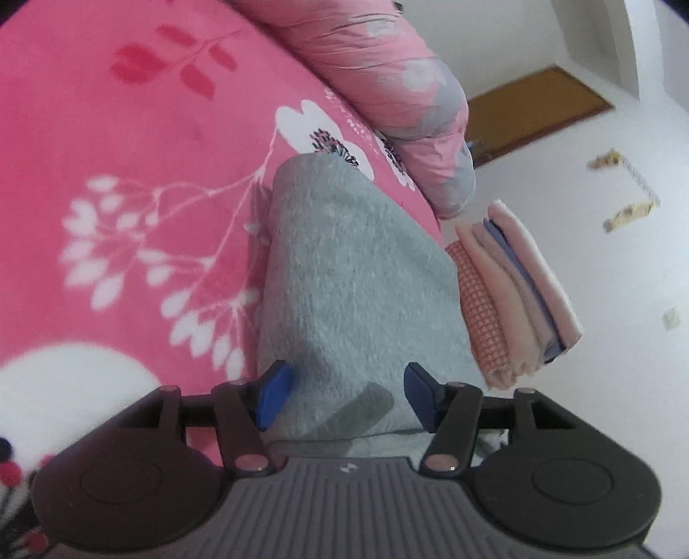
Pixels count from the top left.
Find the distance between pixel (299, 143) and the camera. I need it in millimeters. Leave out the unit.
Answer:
356
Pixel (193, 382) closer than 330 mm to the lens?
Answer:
yep
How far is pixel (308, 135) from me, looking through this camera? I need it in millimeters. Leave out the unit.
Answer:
385
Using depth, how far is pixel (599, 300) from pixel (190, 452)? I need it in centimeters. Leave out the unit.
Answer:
164
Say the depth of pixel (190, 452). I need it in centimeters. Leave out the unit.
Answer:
6
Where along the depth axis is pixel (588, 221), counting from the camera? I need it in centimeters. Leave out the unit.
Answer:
131
